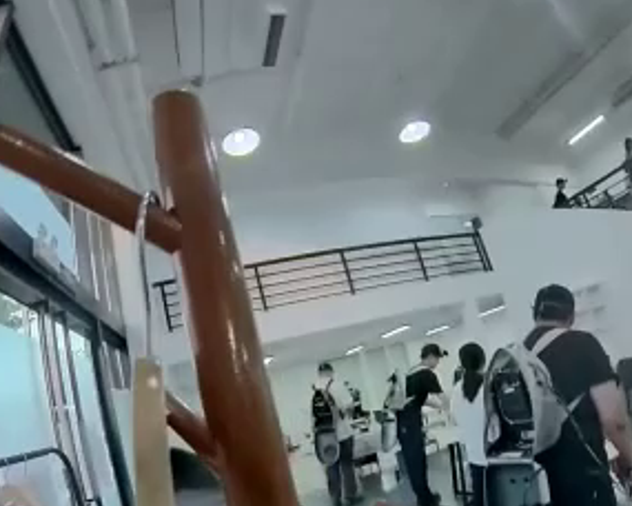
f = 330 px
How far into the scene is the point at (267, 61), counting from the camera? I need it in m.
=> I'd say 3.41 metres.
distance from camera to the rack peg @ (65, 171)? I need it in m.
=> It's roughly 0.11 metres from the lens.
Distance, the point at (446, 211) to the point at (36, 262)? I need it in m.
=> Around 6.53 metres, point to point.
